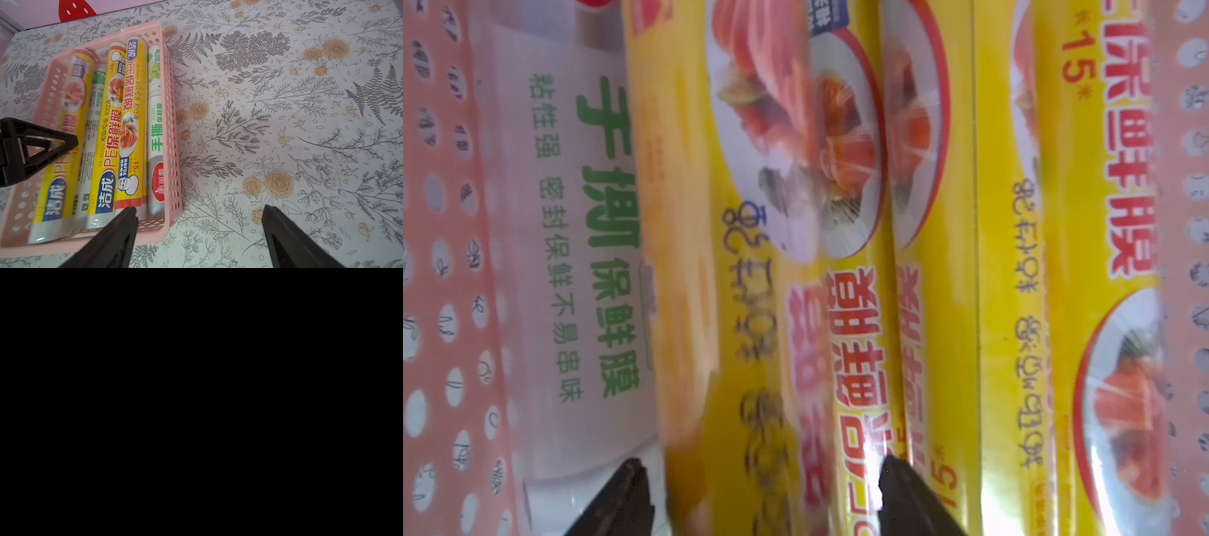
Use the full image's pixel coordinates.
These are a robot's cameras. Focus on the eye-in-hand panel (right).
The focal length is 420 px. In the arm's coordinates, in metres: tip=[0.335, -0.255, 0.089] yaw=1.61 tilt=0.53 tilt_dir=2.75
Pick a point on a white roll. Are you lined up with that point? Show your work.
White roll: at (573, 234)
Spot straight below the gripper: (772, 469)
Error right in the picture ≈ -0.046 m
Error up in the picture ≈ 0.050 m
Picture right, in the arm's axes = (cos(yaw), sin(yaw)) = (cos(1.61), sin(1.61)) = (-0.039, 0.999)
Picture up, in the arm's axes = (-sin(yaw), cos(yaw)) = (-0.999, -0.039)
Move = error right * picture right + error up * picture up = -0.046 * (-0.039, 0.999) + 0.050 * (-0.999, -0.039) = (-0.048, -0.048) m
New position = tip + move = (0.335, -0.255) + (-0.048, -0.048) = (0.287, -0.303) m
Distance to move = sqrt((-0.048)^2 + (-0.048)^2) = 0.068 m
Lined up (within 0.02 m)? 0.068 >= 0.02, so no
